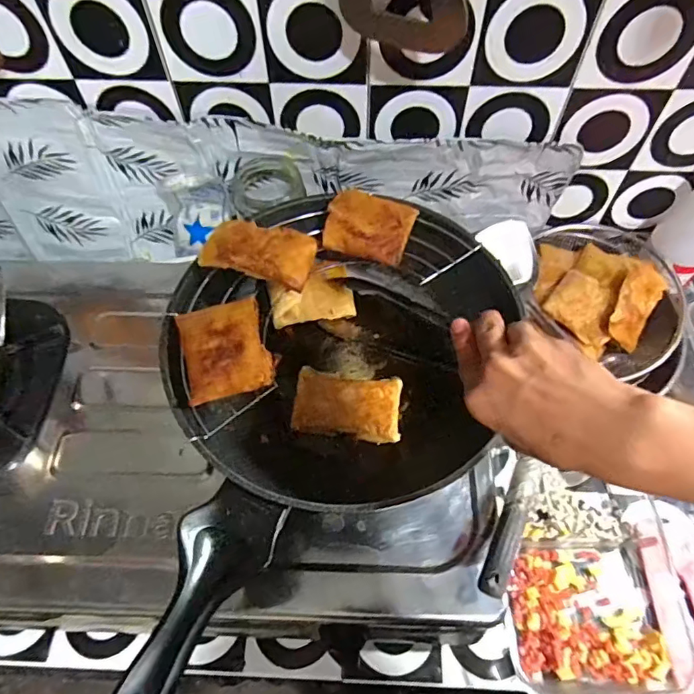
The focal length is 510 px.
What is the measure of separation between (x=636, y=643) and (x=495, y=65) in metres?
0.574

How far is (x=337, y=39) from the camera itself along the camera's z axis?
47.1 cm

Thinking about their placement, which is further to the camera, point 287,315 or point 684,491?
point 287,315

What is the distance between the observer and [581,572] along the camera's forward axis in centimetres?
55.1

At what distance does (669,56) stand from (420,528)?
487mm

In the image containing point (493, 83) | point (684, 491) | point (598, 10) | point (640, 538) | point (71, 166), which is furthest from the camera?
point (71, 166)

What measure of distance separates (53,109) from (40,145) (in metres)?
0.063

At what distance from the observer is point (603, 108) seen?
51.8 cm

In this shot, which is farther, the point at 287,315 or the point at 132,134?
the point at 132,134

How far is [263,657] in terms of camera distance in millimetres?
523

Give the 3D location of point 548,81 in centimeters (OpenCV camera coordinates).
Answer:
(19.4, -25.5, 49.4)

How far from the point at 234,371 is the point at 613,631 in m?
0.459

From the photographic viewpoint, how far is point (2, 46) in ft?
1.603

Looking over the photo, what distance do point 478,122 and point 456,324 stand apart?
0.273m

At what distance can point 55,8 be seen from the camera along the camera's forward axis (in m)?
0.461

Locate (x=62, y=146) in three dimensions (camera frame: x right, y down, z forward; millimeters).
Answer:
(-325, -230, 586)

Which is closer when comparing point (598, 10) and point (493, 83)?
point (598, 10)

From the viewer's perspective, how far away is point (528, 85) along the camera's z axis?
498mm

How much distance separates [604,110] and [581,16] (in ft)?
0.352

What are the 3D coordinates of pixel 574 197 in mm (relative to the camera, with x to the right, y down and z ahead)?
(309, -203, 697)

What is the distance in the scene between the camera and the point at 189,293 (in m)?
0.469

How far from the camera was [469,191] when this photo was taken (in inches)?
23.98

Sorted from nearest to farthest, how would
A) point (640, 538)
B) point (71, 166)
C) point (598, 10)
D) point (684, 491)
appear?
point (684, 491)
point (598, 10)
point (640, 538)
point (71, 166)
